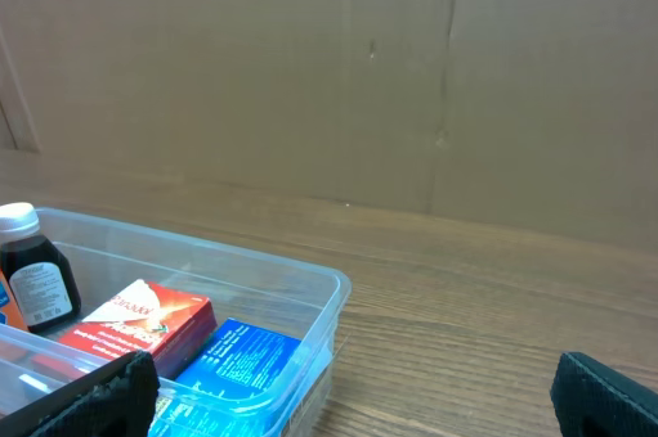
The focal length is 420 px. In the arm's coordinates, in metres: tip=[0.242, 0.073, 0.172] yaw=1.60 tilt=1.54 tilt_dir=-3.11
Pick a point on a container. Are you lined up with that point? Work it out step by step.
Container: pixel (280, 293)
Spot straight below the gripper: below the image
Offset right in the image: about -0.051 m
Offset up in the image: about 0.197 m
Image right, in the arm's axes = (cos(yaw), sin(yaw)) = (cos(1.60), sin(1.60)) = (-0.029, 1.000)
Image up, in the arm's axes = (-sin(yaw), cos(yaw)) = (-1.000, -0.029)
Move = offset right * image right + offset up * image up = -0.051 * (-0.029, 1.000) + 0.197 * (-1.000, -0.029) = (-0.196, -0.057) m
Target = tip + move = (0.242, 0.073) + (-0.196, -0.057) = (0.046, 0.016) m
Distance to move = sqrt((-0.196)^2 + (-0.057)^2) = 0.204 m
Lined up (within 0.02 m)? 0.204 >= 0.02, so no
